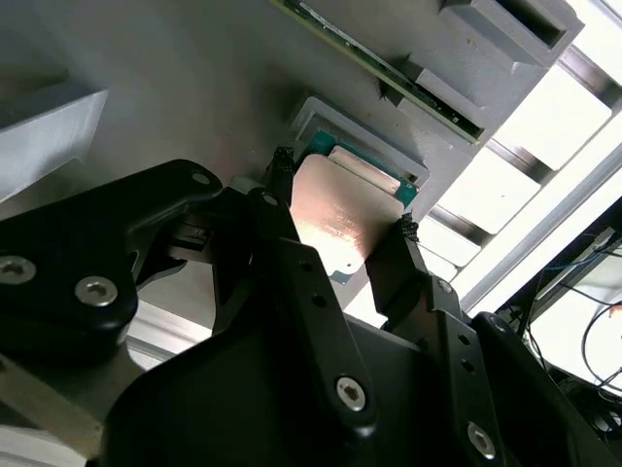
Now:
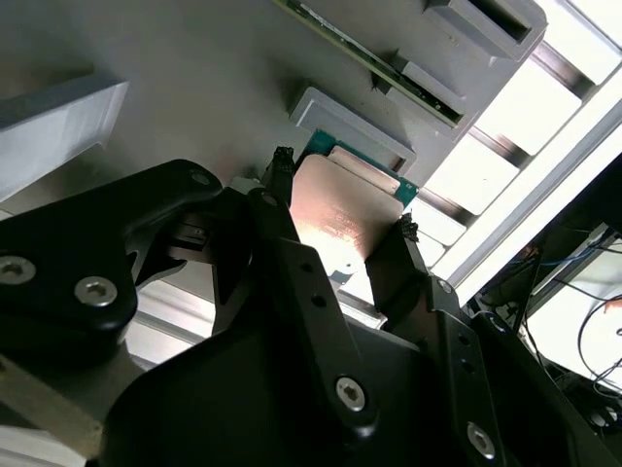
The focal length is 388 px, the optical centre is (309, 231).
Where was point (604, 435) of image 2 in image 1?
[608, 440]
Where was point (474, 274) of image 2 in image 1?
[488, 297]
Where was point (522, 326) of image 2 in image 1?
[526, 331]
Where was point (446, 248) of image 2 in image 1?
[458, 269]
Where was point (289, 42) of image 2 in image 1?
[287, 46]
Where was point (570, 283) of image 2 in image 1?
[575, 287]
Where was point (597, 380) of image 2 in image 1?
[601, 386]
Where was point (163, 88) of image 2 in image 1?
[147, 97]
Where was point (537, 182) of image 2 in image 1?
[560, 199]
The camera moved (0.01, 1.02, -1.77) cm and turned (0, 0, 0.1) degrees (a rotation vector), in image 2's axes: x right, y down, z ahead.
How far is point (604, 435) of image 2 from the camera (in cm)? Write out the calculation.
Match in image 1: (608, 440)
Lens distortion: small
Corrected for the turn = (608, 440) rotated by (0, 0, -0.1) degrees = (608, 439)
Parallax in x = 608 - 604 = 4 px, too small to triangulate
Depth by eye ≈ 160.4 cm
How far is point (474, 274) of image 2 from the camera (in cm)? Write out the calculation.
Match in image 1: (488, 297)
Lens distortion: small
Corrected for the turn = (488, 297) rotated by (0, 0, -0.1) degrees = (488, 297)
Parallax in y = 297 - 274 = 23 px
Pixels from centre = 297 - 231 = 66 px
Depth = (focal length * move down - pixels from centre * move ahead) / parallax = (388 * 1.02 - 66 * (-1.77)) / 23 = (395.76 - (-116.82)) / 23 = 512.58 / 23 = 22.3 cm
